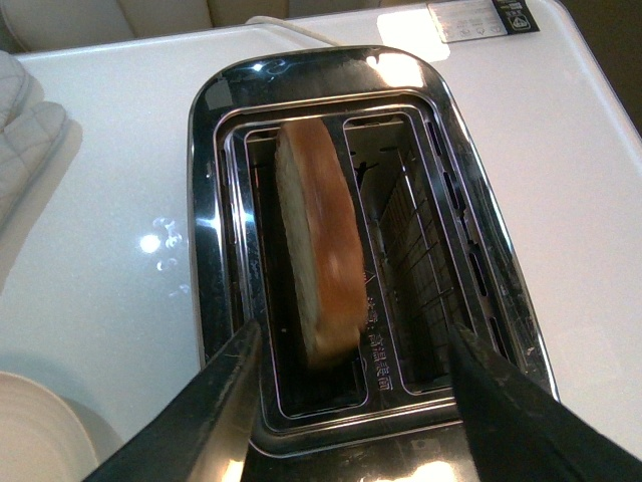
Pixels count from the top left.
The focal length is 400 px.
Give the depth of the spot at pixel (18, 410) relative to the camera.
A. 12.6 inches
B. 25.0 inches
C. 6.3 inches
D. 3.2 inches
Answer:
A
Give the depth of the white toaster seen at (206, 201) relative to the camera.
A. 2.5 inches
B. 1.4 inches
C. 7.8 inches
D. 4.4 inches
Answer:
C
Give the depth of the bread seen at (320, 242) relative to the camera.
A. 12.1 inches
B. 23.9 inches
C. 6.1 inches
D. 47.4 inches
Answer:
C
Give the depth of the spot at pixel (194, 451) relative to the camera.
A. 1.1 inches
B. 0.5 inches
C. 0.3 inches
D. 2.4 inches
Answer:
D
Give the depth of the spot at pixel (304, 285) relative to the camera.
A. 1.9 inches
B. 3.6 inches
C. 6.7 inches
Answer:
C
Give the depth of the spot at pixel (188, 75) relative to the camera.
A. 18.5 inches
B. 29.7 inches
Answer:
A
